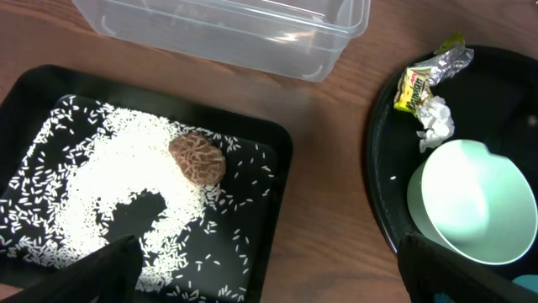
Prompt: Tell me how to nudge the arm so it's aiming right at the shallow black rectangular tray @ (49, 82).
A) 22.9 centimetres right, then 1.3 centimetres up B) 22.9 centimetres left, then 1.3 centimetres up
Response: B

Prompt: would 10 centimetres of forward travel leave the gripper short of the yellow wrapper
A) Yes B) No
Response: A

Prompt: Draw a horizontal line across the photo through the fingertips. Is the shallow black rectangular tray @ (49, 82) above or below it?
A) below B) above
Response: B

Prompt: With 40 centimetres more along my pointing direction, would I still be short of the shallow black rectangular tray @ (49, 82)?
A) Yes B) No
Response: B

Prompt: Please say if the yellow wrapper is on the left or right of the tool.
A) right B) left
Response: A

